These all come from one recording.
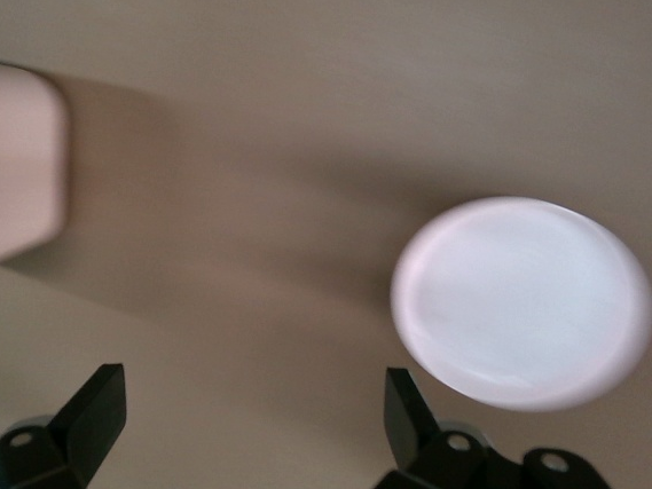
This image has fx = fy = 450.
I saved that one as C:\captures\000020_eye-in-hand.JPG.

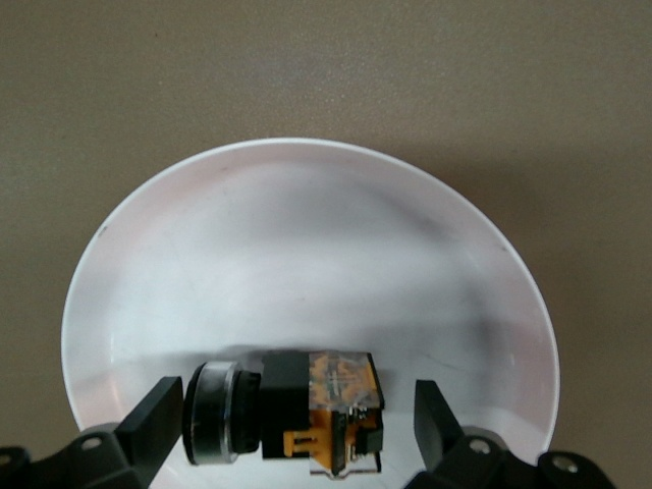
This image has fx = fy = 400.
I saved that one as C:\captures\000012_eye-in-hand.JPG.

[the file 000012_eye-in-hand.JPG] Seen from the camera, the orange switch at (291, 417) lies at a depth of 12.9cm.
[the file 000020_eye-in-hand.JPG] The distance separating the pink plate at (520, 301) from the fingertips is 30.5cm.
